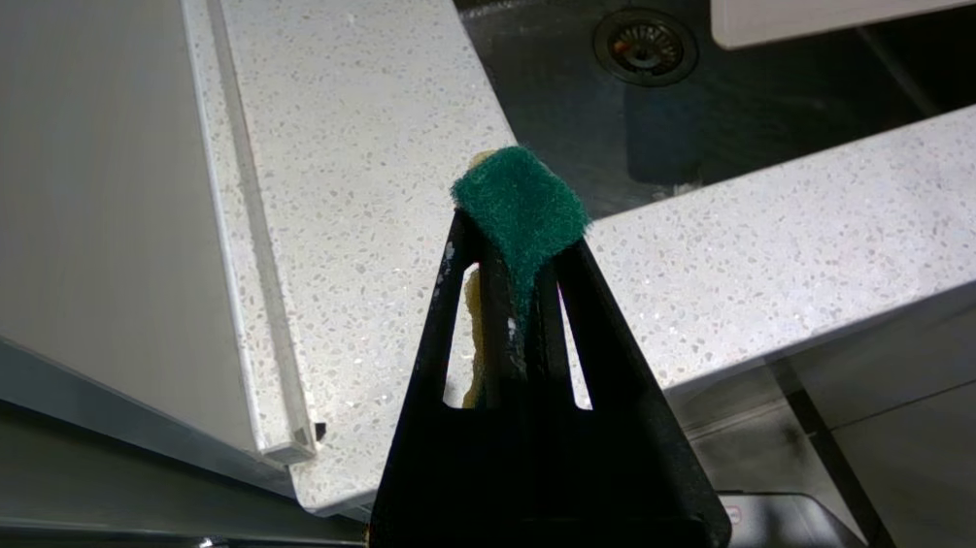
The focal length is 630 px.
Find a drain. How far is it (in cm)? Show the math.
Position in the image: (643, 42)
Endpoints: (594, 47), (695, 47)
Span in the image = 695 − 594 = 101 px
Actual span ≈ 11.5 cm
Distance = focal length × actual span ÷ span in the image = 630 × 11.5 ÷ 101 = 71.7 cm
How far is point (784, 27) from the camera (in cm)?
38.8
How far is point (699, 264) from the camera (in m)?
0.335
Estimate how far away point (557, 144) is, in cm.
65.3
